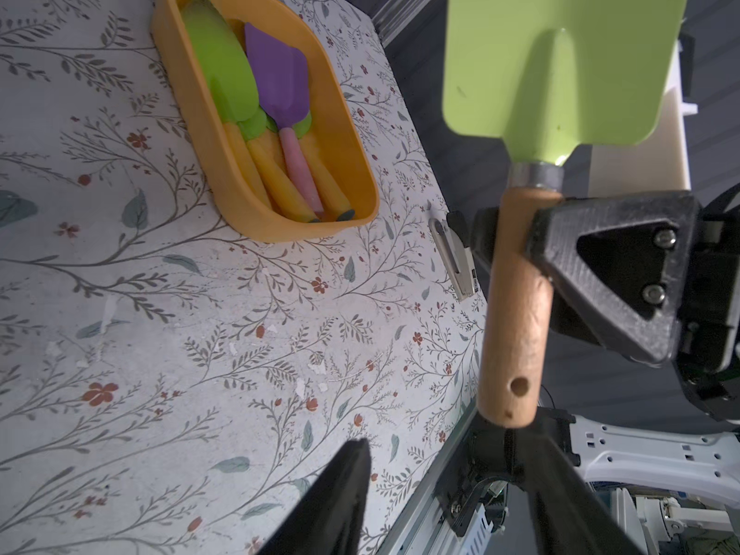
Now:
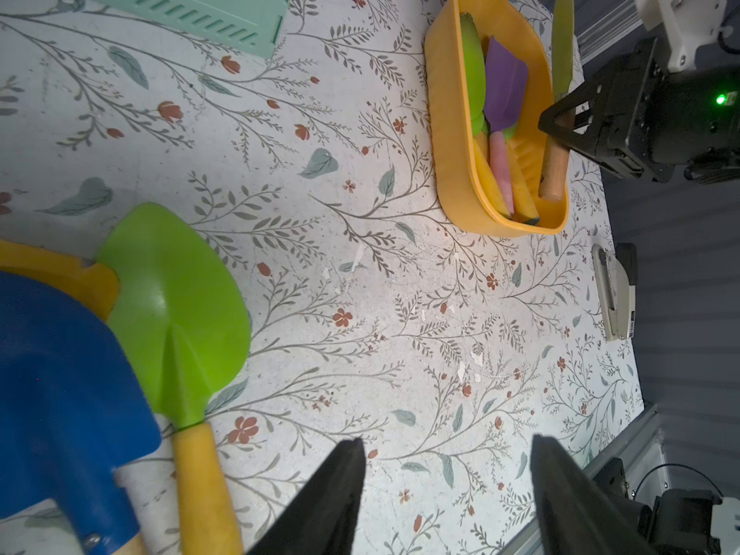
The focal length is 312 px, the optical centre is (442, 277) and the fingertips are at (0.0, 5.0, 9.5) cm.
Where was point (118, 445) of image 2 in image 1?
out of view
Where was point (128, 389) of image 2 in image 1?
out of view
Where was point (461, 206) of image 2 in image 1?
[249, 218]
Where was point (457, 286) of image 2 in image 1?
[273, 303]
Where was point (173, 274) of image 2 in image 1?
out of view
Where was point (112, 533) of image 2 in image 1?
out of view
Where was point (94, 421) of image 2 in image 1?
out of view
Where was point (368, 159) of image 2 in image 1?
[93, 189]
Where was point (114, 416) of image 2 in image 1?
out of view
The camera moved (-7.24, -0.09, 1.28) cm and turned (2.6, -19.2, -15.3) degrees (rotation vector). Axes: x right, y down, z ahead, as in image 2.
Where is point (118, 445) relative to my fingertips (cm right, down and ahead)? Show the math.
Match in image 1: out of view, so can't triangulate
Depth ~ 14.6 cm
Right of the camera ~ -15.3 cm
Down from the camera ~ 7.4 cm
From the fingertips = (right, down, depth) - fingertips = (-15.3, 7.4, 14.6) - (0.0, 5.0, 9.5) = (-15.3, 2.4, 5.1) cm
Between the fingers? no
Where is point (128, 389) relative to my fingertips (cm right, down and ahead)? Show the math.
Match in image 1: out of view, so can't triangulate
Depth ~ 14.7 cm
Right of the camera ~ -14.9 cm
Down from the camera ~ 5.0 cm
From the fingertips = (right, down, depth) - fingertips = (-14.9, 5.0, 14.7) - (0.0, 5.0, 9.5) = (-14.9, 0.0, 5.2) cm
Between the fingers? no
